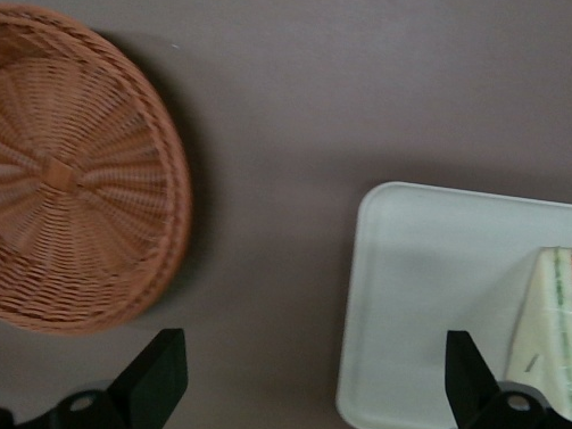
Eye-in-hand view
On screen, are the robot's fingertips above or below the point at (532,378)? above
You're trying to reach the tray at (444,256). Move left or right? right
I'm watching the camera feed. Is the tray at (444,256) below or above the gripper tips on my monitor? above
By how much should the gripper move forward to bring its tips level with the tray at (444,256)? 243 millimetres
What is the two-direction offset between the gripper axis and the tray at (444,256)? right: 99 millimetres, then down: 47 millimetres
